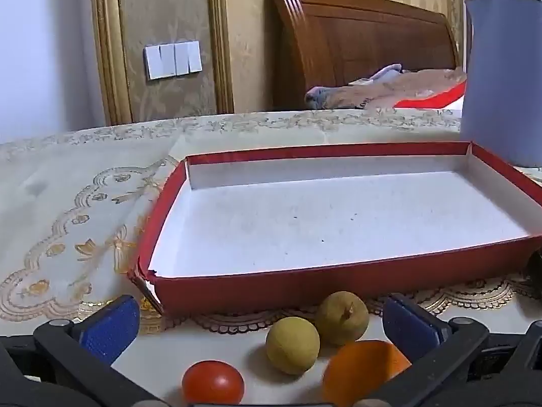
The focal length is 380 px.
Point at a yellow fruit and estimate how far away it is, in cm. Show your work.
Location: (291, 342)
Edge pixels: (266, 336), (318, 353)
Apparent size = sqrt((318 - 266)^2 + (353 - 336)^2) = 55 px
Physical size ≈ 2.7 cm
Depth = focal length * physical size / apparent size = 380 * 2.7 / 55 = 18.7 cm
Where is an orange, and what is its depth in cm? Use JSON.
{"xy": [359, 367], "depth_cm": 14.1}
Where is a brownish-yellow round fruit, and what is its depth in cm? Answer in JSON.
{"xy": [342, 317], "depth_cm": 18.5}
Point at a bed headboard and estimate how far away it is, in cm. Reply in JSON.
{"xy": [336, 36], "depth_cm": 137.2}
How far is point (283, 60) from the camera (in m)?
1.274
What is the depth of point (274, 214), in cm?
32.7
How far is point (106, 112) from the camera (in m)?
0.886
